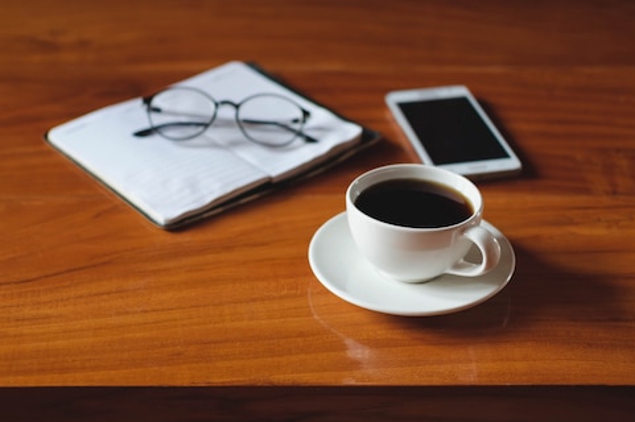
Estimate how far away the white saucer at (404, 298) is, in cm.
67.7
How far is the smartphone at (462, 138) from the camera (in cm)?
91.3
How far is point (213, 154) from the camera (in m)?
0.866
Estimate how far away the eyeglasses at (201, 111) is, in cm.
94.2
